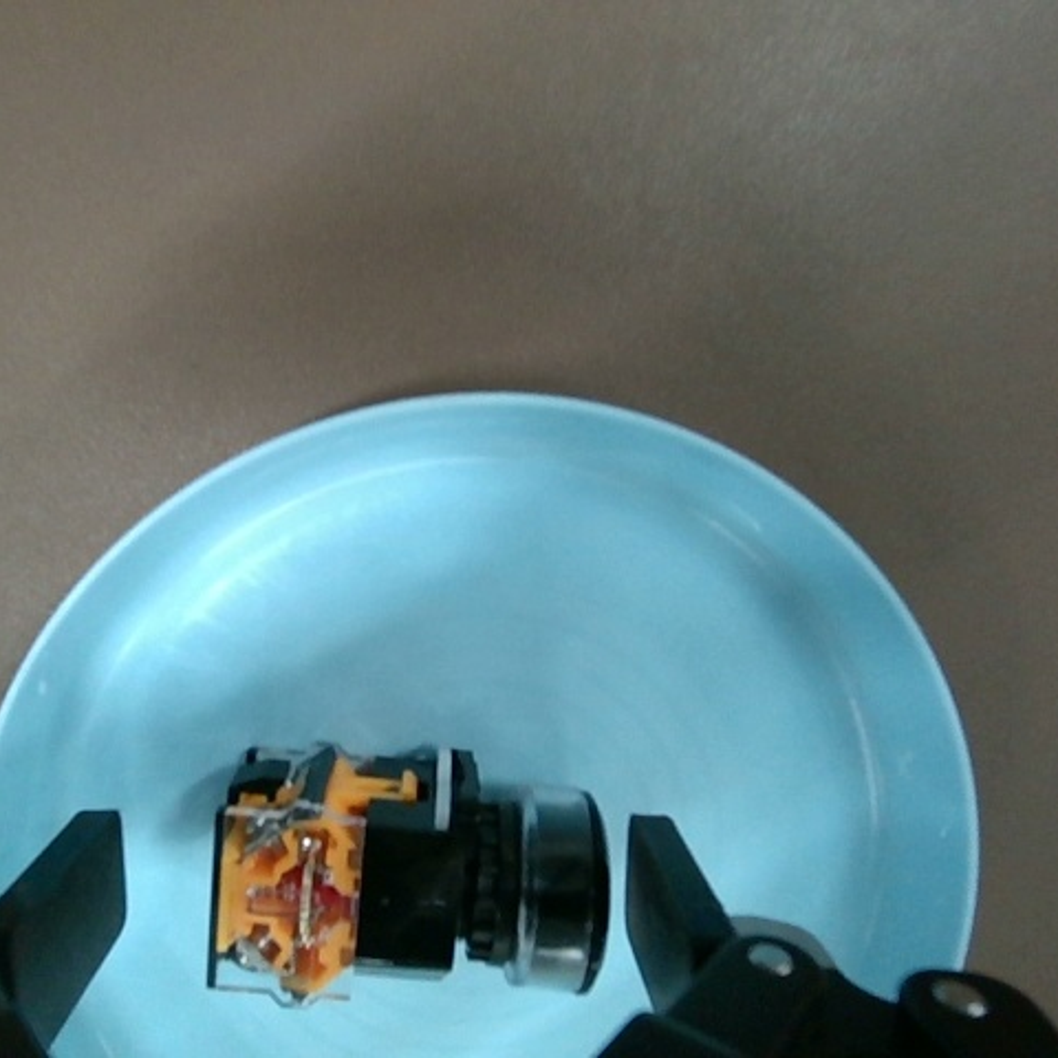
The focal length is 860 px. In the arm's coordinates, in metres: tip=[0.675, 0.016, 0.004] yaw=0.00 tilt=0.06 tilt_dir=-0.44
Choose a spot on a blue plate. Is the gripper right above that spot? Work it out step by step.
Blue plate: at (549, 585)
Where the gripper would land: (374, 861)
Error right in the image ≈ 0.034 m
Error up in the image ≈ 0.054 m
Image right, in the arm's axes = (cos(yaw), sin(yaw)) = (cos(0.00), sin(0.00)) = (1.000, 0.000)
Image up, in the arm's axes = (-sin(yaw), cos(yaw)) = (0.000, 1.000)
Move = error right × image right + error up × image up = 0.034 × (1.000, 0.000) + 0.054 × (0.000, 1.000) = (0.034, 0.054) m
Goal = tip + move = (0.675, 0.016) + (0.034, 0.054) = (0.709, 0.070) m
Length of the move = √(0.034² + 0.054²) = 0.064 m
Lined up (within 0.02 m)? 0.064 ≥ 0.02, so no
